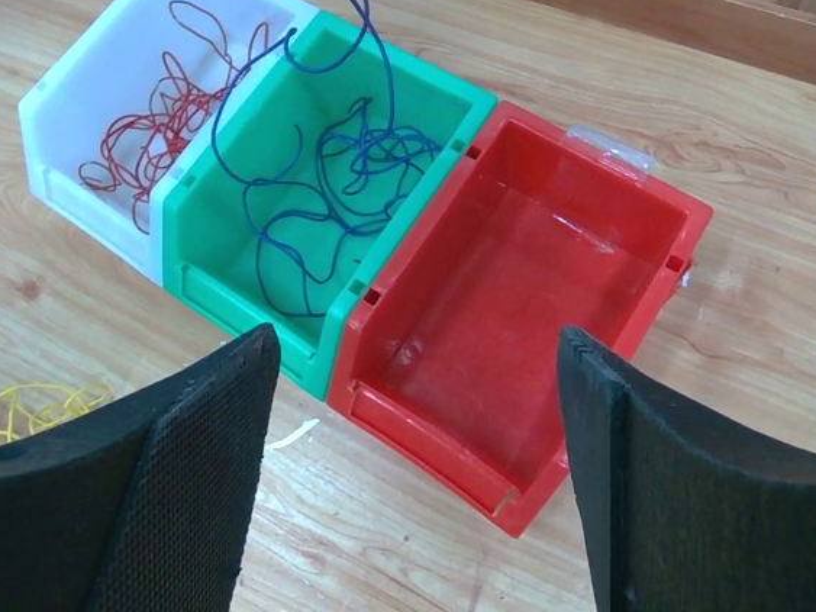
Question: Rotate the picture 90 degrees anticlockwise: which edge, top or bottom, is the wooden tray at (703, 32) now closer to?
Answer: top

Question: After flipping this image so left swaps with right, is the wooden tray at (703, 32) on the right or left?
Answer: left

